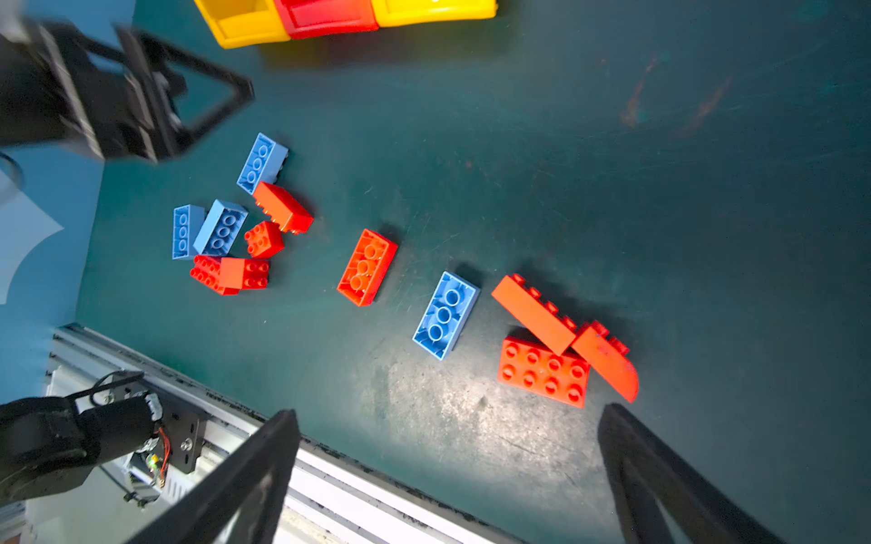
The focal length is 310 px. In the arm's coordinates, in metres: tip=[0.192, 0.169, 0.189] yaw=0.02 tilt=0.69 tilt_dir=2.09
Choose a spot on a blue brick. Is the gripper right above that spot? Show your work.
Blue brick: pixel (455, 295)
Where the gripper would land: (506, 348)
Error right in the picture ≈ -0.044 m
Error up in the picture ≈ 0.038 m
Picture right, in the arm's axes = (cos(yaw), sin(yaw)) = (cos(0.02), sin(0.02)) = (1.000, 0.020)
Picture up, in the arm's axes = (-sin(yaw), cos(yaw)) = (-0.020, 1.000)
Move = error right · picture right + error up · picture up = -0.044 · (1.000, 0.020) + 0.038 · (-0.020, 1.000) = (-0.045, 0.037) m
New position = tip + move = (0.192, 0.169) + (-0.045, 0.037) = (0.147, 0.206) m
Distance to move = √((-0.045)² + 0.037²) = 0.058 m
Lined up (within 0.02 m)? 0.058 ≥ 0.02, so no
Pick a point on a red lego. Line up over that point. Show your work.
Red lego: pixel (373, 254)
Where the gripper would land: (506, 348)
Error right in the picture ≈ -0.125 m
Error up in the picture ≈ 0.077 m
Picture right, in the arm's axes = (cos(yaw), sin(yaw)) = (cos(0.02), sin(0.02)) = (1.000, 0.020)
Picture up, in the arm's axes = (-sin(yaw), cos(yaw)) = (-0.020, 1.000)
Move = error right · picture right + error up · picture up = -0.125 · (1.000, 0.020) + 0.077 · (-0.020, 1.000) = (-0.127, 0.074) m
New position = tip + move = (0.192, 0.169) + (-0.127, 0.074) = (0.065, 0.243) m
Distance to move = √((-0.127)² + 0.074²) = 0.147 m
Lined up already (within 0.02 m)? 0.147 ≥ 0.02, so no
